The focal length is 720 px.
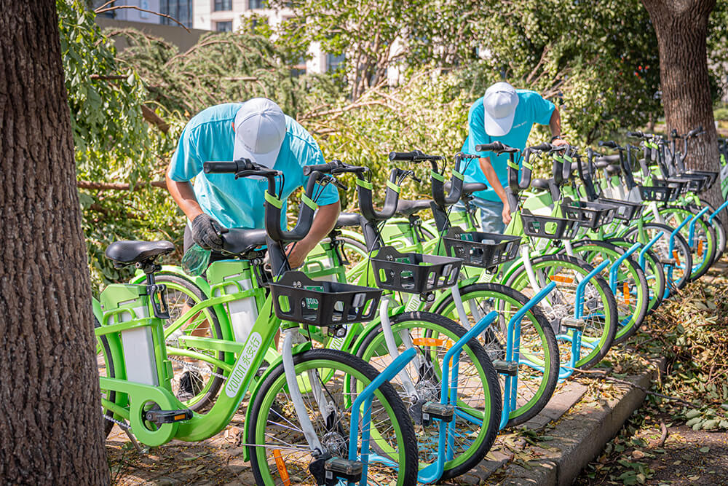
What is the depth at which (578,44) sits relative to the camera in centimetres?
1366

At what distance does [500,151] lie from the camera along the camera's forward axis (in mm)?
4340

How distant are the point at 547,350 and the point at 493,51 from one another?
11.6m

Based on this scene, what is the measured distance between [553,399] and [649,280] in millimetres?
1966

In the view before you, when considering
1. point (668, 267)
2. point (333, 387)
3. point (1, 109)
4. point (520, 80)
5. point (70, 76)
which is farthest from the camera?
point (520, 80)

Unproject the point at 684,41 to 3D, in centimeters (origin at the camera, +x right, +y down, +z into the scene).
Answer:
(353, -221, 790)

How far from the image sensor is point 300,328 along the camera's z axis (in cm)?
288

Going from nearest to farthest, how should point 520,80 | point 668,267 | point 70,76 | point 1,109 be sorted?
point 1,109 → point 70,76 → point 668,267 → point 520,80

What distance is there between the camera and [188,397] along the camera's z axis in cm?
396

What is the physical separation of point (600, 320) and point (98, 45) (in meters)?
4.16

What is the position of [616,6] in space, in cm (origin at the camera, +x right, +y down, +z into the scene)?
(481, -450, 1370)

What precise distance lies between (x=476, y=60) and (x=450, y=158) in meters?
6.36

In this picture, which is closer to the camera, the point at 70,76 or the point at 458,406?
the point at 458,406

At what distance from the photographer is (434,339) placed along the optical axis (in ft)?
10.5

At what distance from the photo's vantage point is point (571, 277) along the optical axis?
4445 millimetres

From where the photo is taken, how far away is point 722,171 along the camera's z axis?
980cm

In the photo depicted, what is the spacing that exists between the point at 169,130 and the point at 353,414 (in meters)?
5.19

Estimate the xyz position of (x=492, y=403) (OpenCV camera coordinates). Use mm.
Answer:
(548, 684, 3064)

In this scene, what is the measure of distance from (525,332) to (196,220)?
1.98m

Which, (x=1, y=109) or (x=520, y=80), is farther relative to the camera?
(x=520, y=80)

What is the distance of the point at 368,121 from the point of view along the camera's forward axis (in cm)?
853

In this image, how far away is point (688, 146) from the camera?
823cm

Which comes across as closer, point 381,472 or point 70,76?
point 381,472
